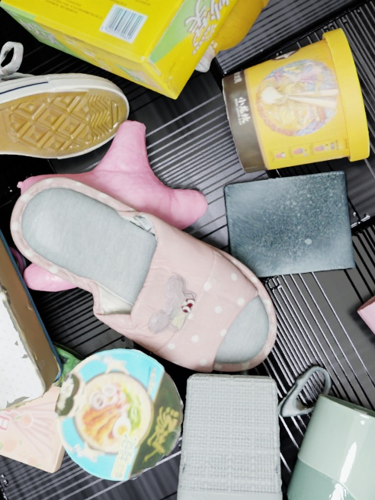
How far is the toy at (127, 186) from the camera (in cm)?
68.4
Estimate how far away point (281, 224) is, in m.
0.679
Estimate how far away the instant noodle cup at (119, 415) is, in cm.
64.8
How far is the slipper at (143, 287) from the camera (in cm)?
63.1
